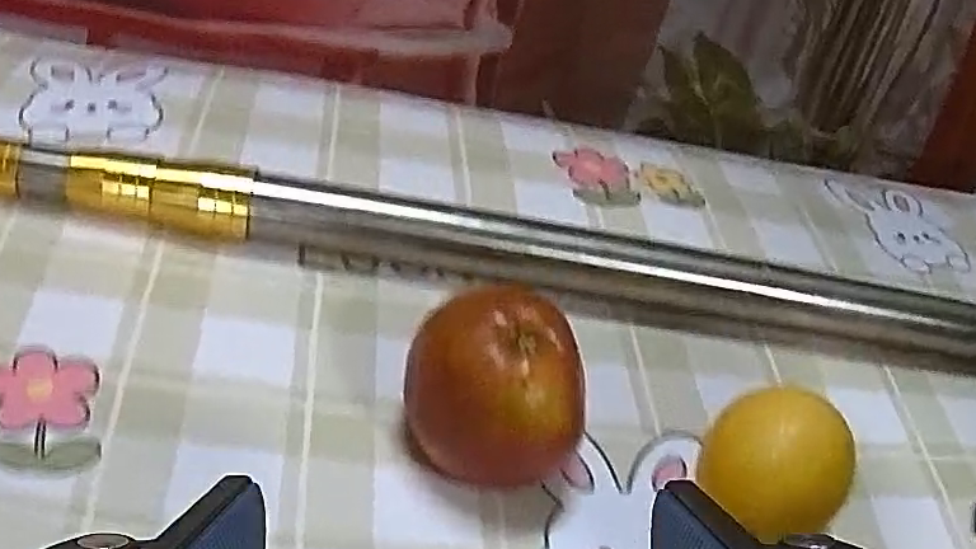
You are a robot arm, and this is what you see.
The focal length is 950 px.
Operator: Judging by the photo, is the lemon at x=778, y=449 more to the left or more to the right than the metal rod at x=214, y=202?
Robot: right
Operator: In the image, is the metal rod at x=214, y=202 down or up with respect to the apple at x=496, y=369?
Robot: up
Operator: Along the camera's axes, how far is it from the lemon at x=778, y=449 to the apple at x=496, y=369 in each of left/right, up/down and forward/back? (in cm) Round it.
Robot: left 9 centimetres; up 3 centimetres; back 0 centimetres
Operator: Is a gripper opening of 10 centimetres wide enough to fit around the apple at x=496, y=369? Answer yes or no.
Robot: yes
